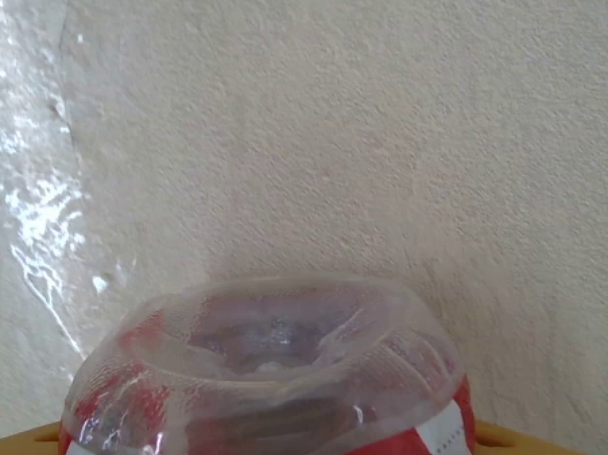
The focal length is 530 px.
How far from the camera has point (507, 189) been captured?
0.364ft

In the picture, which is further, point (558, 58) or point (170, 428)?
point (558, 58)

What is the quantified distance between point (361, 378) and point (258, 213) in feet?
0.178

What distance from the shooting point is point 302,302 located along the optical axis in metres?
0.099

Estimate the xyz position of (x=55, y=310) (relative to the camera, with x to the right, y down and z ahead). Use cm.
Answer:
(-5.7, 1.9, 11.9)

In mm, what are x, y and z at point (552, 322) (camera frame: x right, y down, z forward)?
(52, 20, 114)

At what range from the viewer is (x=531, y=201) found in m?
0.111

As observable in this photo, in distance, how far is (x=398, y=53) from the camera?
4.27 inches

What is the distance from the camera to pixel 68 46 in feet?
0.363

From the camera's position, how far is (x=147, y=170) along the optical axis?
0.114 m

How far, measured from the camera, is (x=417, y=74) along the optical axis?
0.109m

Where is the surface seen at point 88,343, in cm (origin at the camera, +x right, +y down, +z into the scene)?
(-5.0, 2.7, 11.9)

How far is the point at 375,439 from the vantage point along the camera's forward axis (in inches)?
2.43

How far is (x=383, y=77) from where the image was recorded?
0.109m

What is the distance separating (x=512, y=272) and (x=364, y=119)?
4.5 cm

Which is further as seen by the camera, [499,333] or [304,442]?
[499,333]

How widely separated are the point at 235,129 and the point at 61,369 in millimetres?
69

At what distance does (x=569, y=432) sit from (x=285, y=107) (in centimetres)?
9.3

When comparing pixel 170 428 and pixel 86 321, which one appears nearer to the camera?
pixel 170 428

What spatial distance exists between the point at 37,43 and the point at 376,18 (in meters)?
0.071

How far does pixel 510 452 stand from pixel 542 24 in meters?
0.080
